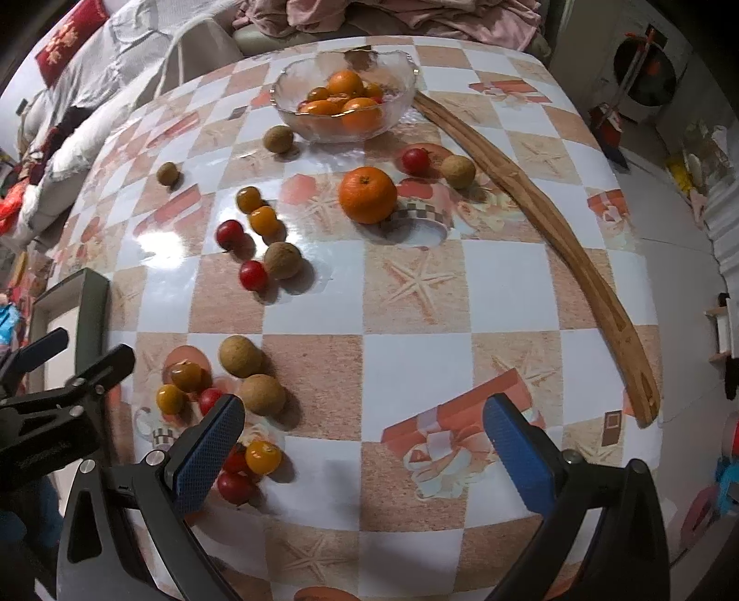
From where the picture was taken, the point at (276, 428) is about 0.160 m away.
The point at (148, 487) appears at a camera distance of 0.049 m.
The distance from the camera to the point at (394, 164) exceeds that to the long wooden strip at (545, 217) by 0.035 m.
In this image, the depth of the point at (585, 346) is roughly 0.150 m.
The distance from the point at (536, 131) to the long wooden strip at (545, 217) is 0.121 m.
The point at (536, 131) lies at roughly 0.195 m from the camera.
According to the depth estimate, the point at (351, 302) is 0.175 m from the camera.
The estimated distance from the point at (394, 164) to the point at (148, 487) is 0.235 m.
